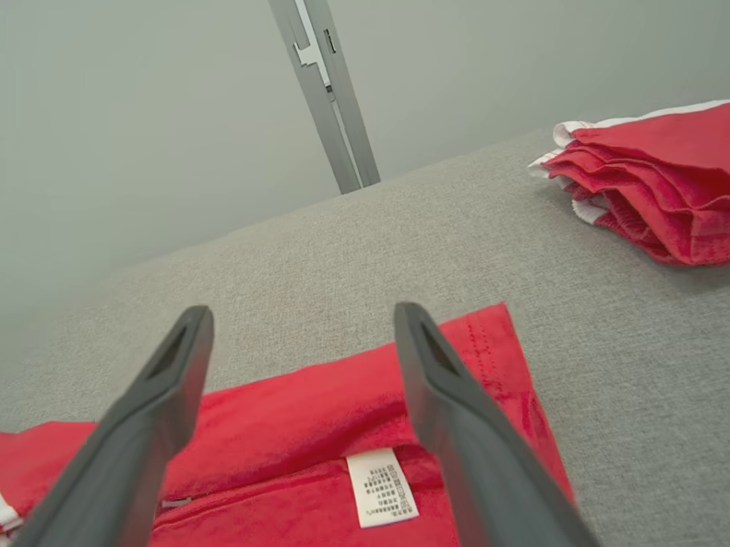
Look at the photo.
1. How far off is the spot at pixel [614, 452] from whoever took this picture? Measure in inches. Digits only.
8.1
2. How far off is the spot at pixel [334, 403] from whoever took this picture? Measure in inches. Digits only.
8.2
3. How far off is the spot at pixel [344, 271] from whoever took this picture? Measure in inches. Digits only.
14.0
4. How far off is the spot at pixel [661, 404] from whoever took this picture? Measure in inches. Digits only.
8.5
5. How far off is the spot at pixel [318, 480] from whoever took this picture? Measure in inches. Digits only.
8.3
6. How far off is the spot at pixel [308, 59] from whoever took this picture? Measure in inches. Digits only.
27.5
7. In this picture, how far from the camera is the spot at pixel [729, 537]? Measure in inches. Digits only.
6.9
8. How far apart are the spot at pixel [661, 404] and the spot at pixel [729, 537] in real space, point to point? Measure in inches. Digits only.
2.1
